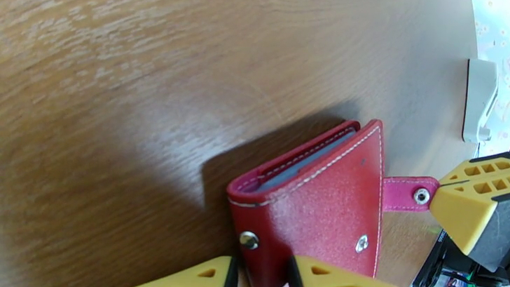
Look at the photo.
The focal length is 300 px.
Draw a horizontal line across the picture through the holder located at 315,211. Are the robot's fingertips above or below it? below
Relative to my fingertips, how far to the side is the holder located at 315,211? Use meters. right by 0.014
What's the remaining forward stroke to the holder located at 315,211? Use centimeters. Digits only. 1.0
